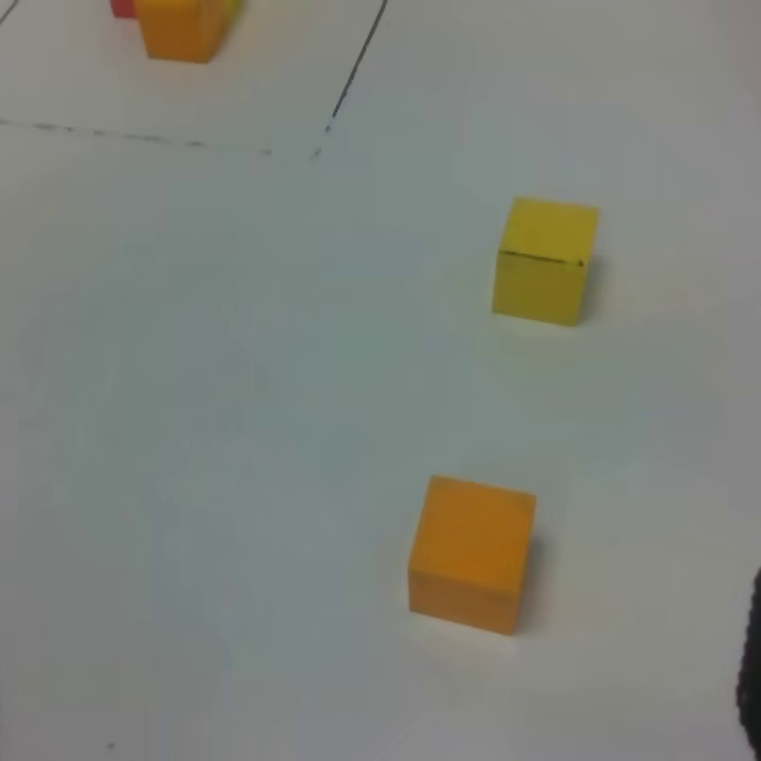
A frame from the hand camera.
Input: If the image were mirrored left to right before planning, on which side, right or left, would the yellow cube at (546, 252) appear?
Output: left
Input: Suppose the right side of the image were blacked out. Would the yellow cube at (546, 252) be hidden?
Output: yes
